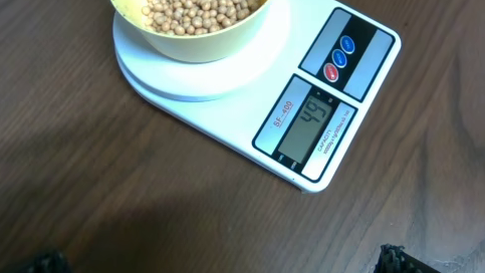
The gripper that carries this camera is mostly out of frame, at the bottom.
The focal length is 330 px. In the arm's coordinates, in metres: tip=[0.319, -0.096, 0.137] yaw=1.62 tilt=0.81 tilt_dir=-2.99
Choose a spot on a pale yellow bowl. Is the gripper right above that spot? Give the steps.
Pale yellow bowl: at (209, 47)
Spot straight below the gripper: (244, 272)
Offset right in the image ≈ -0.017 m
Offset up in the image ≈ 0.138 m
Image right, in the arm's axes = (cos(yaw), sin(yaw)) = (cos(1.62), sin(1.62)) = (-0.049, 0.999)
Image up, in the arm's axes = (-sin(yaw), cos(yaw)) = (-0.999, -0.049)
Move = offset right × image right + offset up × image up = -0.017 × (-0.049, 0.999) + 0.138 × (-0.999, -0.049) = (-0.137, -0.024) m
New position = tip + move = (0.319, -0.096) + (-0.137, -0.024) = (0.182, -0.120) m
Length of the move = √((-0.137)² + (-0.024)²) = 0.139 m
Lined up (within 0.02 m)? 0.139 ≥ 0.02, so no
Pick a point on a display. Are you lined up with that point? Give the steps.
Display: at (314, 113)
Spot straight below the gripper: (244, 272)
Offset right in the image ≈ 0.055 m
Offset up in the image ≈ 0.111 m
Image right, in the arm's axes = (cos(yaw), sin(yaw)) = (cos(1.62), sin(1.62)) = (-0.049, 0.999)
Image up, in the arm's axes = (-sin(yaw), cos(yaw)) = (-0.999, -0.049)
Move = offset right × image right + offset up × image up = 0.055 × (-0.049, 0.999) + 0.111 × (-0.999, -0.049) = (-0.114, 0.050) m
New position = tip + move = (0.319, -0.096) + (-0.114, 0.050) = (0.205, -0.046) m
Length of the move = √((-0.114)² + 0.050²) = 0.124 m
Lined up (within 0.02 m)? 0.124 ≥ 0.02, so no
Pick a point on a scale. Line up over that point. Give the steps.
Scale: at (278, 99)
Spot straight below the gripper: (244, 272)
Offset right in the image ≈ 0.029 m
Offset up in the image ≈ 0.123 m
Image right, in the arm's axes = (cos(yaw), sin(yaw)) = (cos(1.62), sin(1.62)) = (-0.049, 0.999)
Image up, in the arm's axes = (-sin(yaw), cos(yaw)) = (-0.999, -0.049)
Move = offset right × image right + offset up × image up = 0.029 × (-0.049, 0.999) + 0.123 × (-0.999, -0.049) = (-0.124, 0.023) m
New position = tip + move = (0.319, -0.096) + (-0.124, 0.023) = (0.195, -0.073) m
Length of the move = √((-0.124)² + 0.023²) = 0.126 m
Lined up already (within 0.02 m)? 0.126 ≥ 0.02, so no
